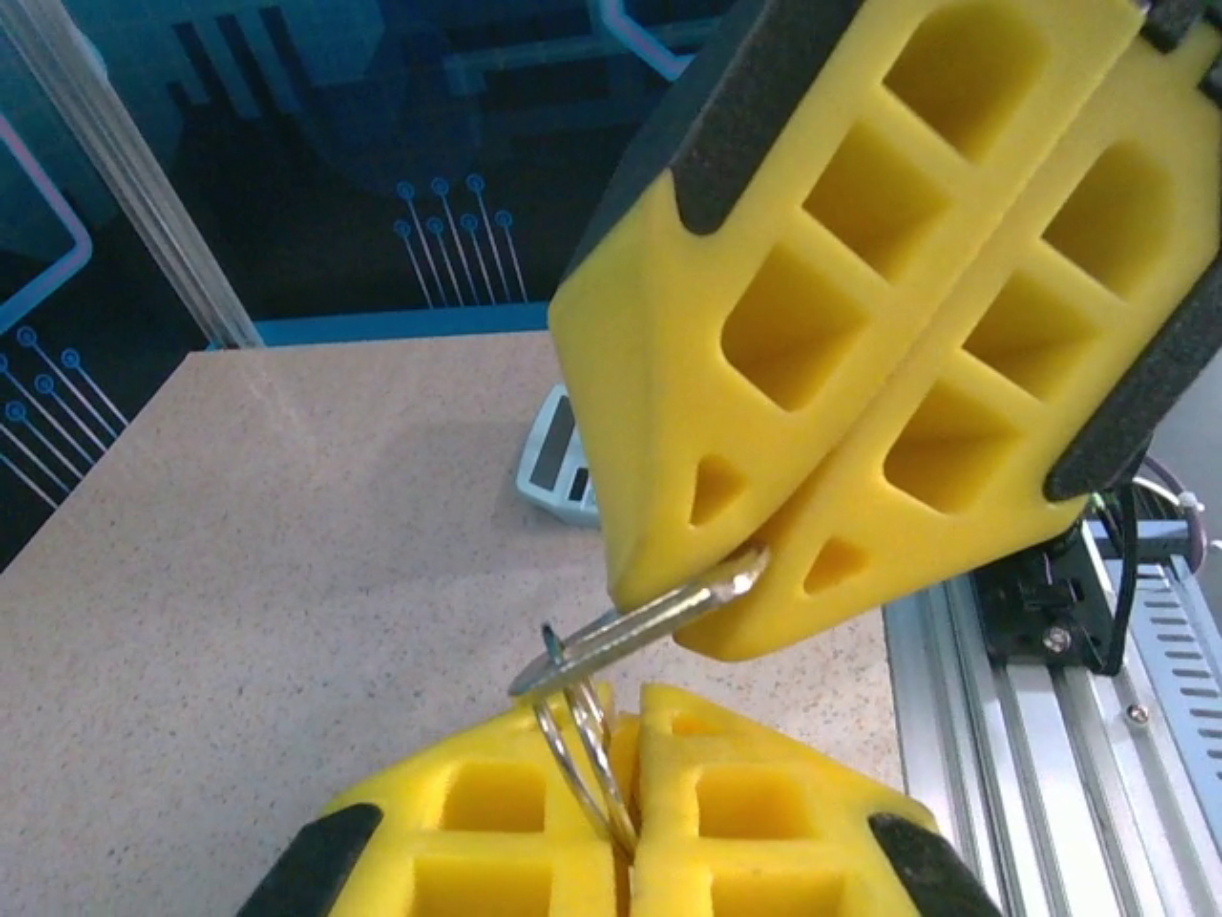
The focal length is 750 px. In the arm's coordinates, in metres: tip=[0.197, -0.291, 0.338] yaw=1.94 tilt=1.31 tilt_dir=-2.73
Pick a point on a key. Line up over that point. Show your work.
Key: at (646, 616)
Going straight down, the gripper lands at: (621, 730)
Offset right in the picture ≈ 0.008 m
Offset up in the picture ≈ -0.005 m, ignoring height (the point only appears above the landing spot because of the viewpoint)
Picture right, in the arm's axes = (cos(yaw), sin(yaw)) = (cos(1.94), sin(1.94)) = (-0.361, 0.933)
Picture up, in the arm's axes = (-sin(yaw), cos(yaw)) = (-0.933, -0.361)
Move = offset right × picture right + offset up × picture up = 0.008 × (-0.361, 0.933) + (-0.005) × (-0.933, -0.361) = (0.002, 0.009) m
Target = tip + move = (0.197, -0.291) + (0.002, 0.009) = (0.199, -0.282) m
Distance to move = √(0.002² + 0.009²) = 0.009 m
Lined up to begin with (within 0.02 m)? 0.009 < 0.02, so yes
